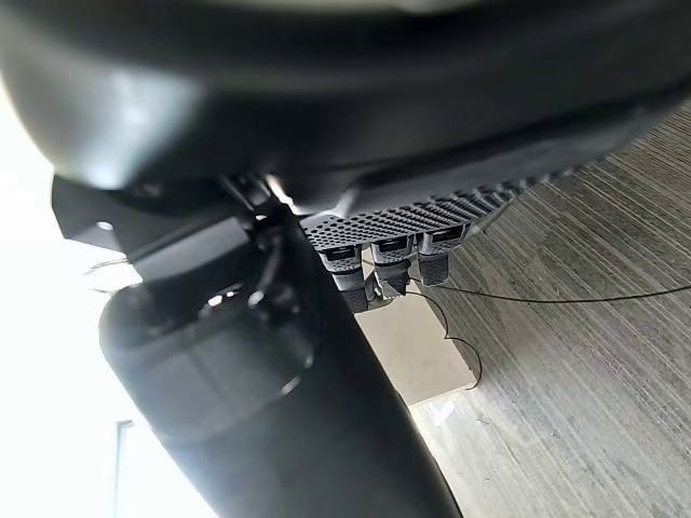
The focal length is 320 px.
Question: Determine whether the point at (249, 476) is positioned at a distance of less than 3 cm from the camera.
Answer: no

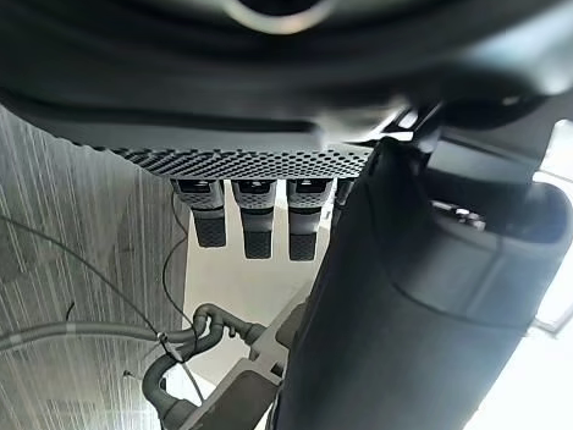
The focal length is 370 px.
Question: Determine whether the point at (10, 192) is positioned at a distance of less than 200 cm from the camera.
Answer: yes

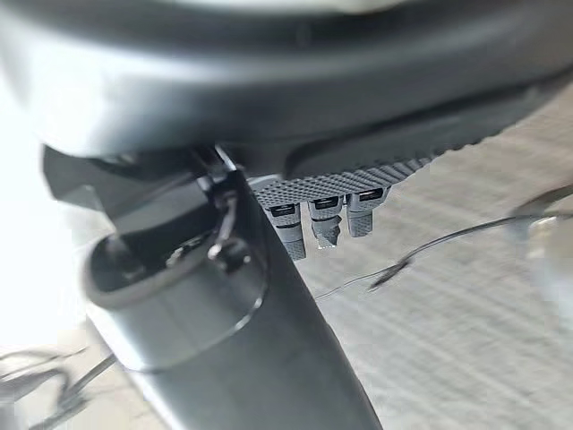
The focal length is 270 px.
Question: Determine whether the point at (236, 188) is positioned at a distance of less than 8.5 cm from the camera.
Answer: yes

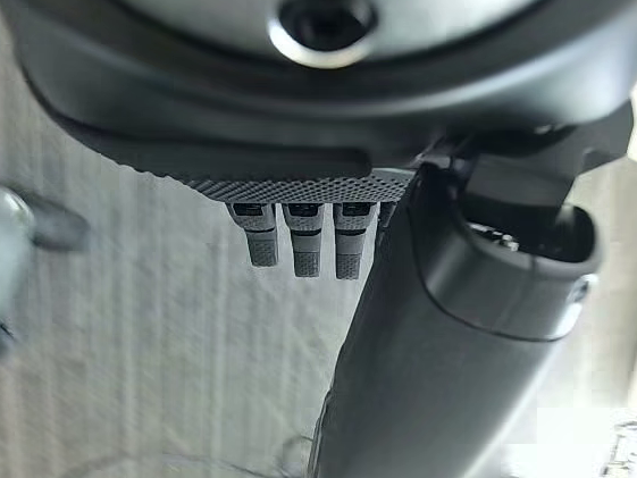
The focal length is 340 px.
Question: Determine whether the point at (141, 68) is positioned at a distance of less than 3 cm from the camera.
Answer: no

